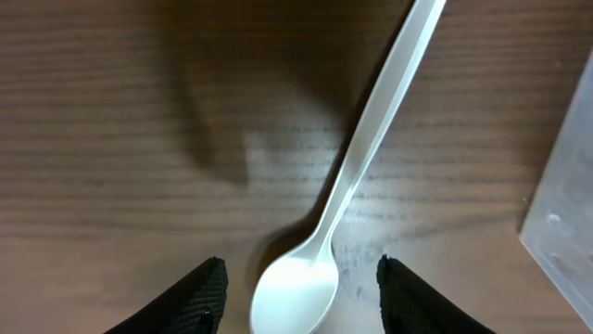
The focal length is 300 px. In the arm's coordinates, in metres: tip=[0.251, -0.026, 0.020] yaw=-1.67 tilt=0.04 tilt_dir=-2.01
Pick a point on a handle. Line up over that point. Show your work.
Handle: pixel (409, 47)
Spot straight below the gripper: (293, 210)
Error right in the picture ~ 0.038 m
Error up in the picture ~ 0.065 m
Picture right, in the arm's axes = (cos(yaw), sin(yaw)) = (cos(-1.67), sin(-1.67)) = (-0.099, -0.995)
Picture up, in the arm's axes = (-sin(yaw), cos(yaw)) = (0.995, -0.099)
Move = error right * picture right + error up * picture up = 0.038 * (-0.099, -0.995) + 0.065 * (0.995, -0.099) = (0.061, -0.044) m
Target = tip + move = (0.251, -0.026) + (0.061, -0.044) = (0.312, -0.070) m
Distance to move = sqrt(0.061**2 + (-0.044)**2) = 0.075 m
Lined up before the move (within 0.02 m)? 0.075 >= 0.02, so no
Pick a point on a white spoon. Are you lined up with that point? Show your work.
White spoon: pixel (297, 284)
Spot straight below the gripper: (293, 210)
Error right in the picture ~ 0.002 m
Error up in the picture ~ -0.040 m
Picture right, in the arm's axes = (cos(yaw), sin(yaw)) = (cos(-1.67), sin(-1.67)) = (-0.099, -0.995)
Picture up, in the arm's axes = (-sin(yaw), cos(yaw)) = (0.995, -0.099)
Move = error right * picture right + error up * picture up = 0.002 * (-0.099, -0.995) + (-0.040) * (0.995, -0.099) = (-0.040, 0.002) m
Target = tip + move = (0.251, -0.026) + (-0.040, 0.002) = (0.211, -0.024) m
Distance to move = sqrt((-0.040)**2 + 0.002**2) = 0.040 m
Lined up (within 0.02 m)? 0.040 >= 0.02, so no
